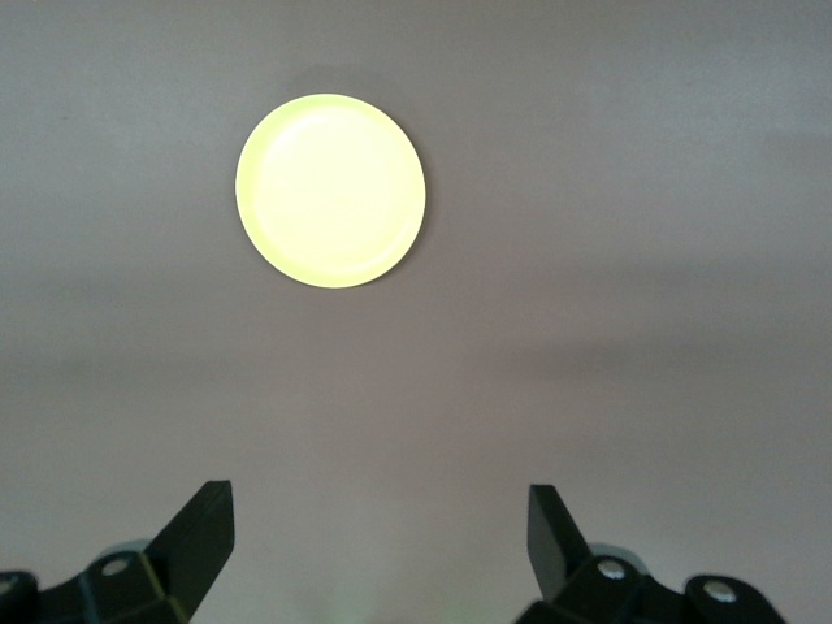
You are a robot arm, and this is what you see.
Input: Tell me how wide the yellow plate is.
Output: About 18.5 cm
